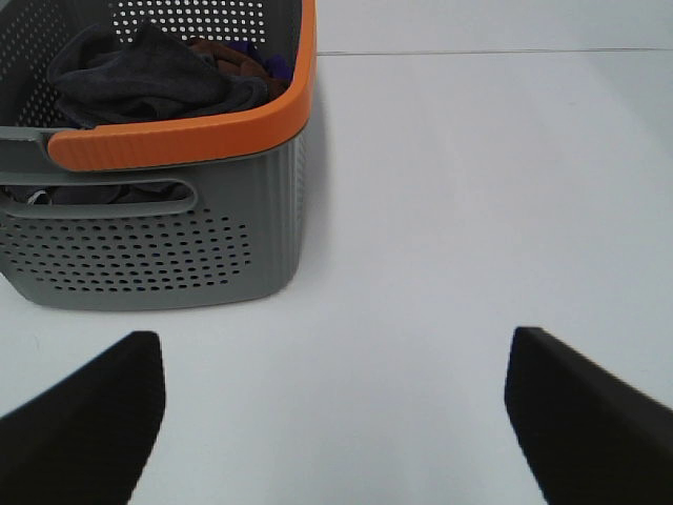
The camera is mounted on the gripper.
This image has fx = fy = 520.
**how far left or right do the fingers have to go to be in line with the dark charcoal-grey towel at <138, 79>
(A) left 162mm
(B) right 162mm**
A

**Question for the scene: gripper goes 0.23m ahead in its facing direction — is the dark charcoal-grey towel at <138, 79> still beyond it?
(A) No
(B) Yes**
B

